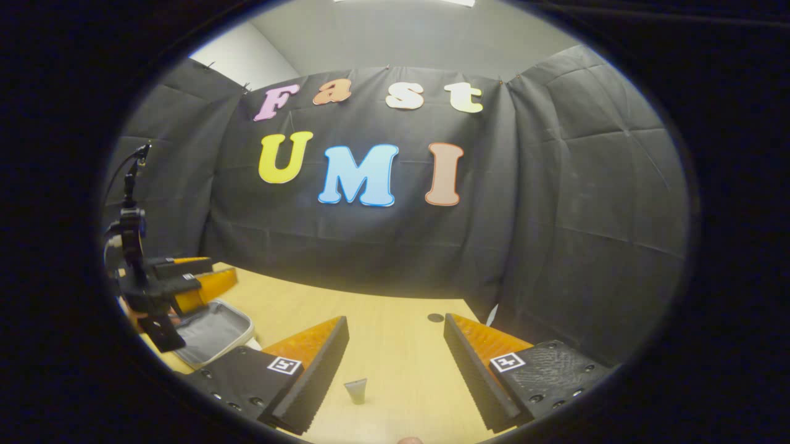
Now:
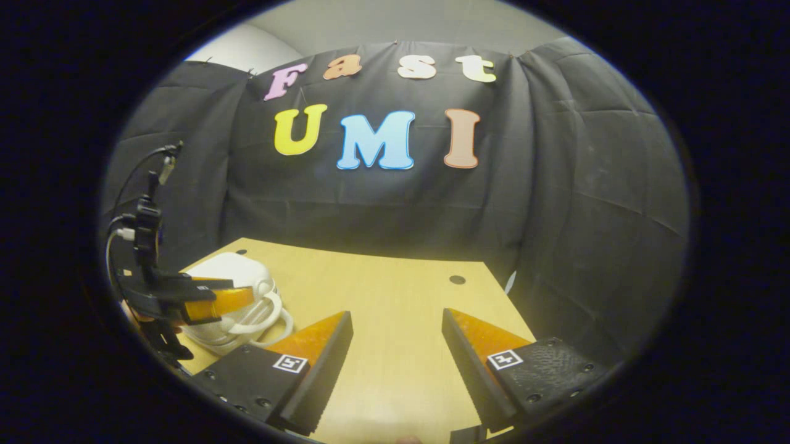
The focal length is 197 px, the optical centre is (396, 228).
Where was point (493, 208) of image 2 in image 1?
[473, 245]
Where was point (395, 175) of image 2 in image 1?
[376, 212]
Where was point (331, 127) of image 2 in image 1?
[315, 157]
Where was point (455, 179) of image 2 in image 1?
[436, 216]
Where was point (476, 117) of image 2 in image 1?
[460, 151]
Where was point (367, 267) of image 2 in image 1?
[344, 305]
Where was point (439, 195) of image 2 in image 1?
[418, 232]
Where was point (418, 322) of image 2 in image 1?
[394, 363]
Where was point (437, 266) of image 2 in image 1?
[415, 304]
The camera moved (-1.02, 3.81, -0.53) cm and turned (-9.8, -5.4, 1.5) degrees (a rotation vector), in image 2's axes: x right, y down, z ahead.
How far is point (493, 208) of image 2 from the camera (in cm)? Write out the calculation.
Same point in image 1: (473, 245)
Lens distortion: too large to triangulate
Depth ≈ 76.7 cm
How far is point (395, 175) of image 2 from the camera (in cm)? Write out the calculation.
Same point in image 1: (376, 212)
Lens distortion: too large to triangulate
Depth ≈ 79.0 cm
